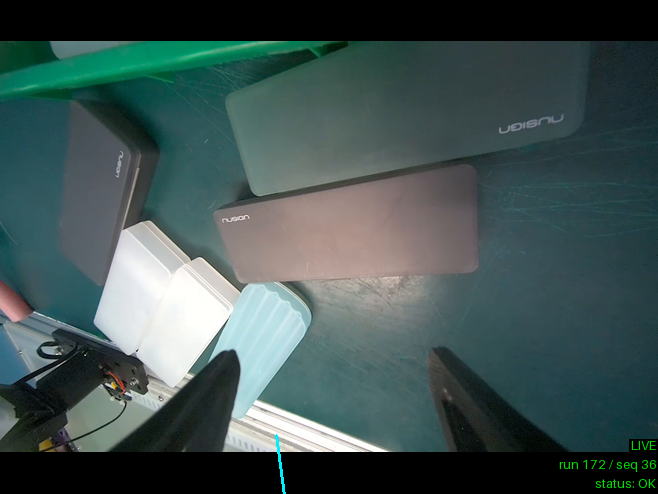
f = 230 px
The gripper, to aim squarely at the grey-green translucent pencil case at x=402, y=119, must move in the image up.
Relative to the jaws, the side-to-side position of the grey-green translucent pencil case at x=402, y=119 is 4.2 cm to the right.
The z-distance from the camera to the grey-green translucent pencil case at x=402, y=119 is 13.6 cm.
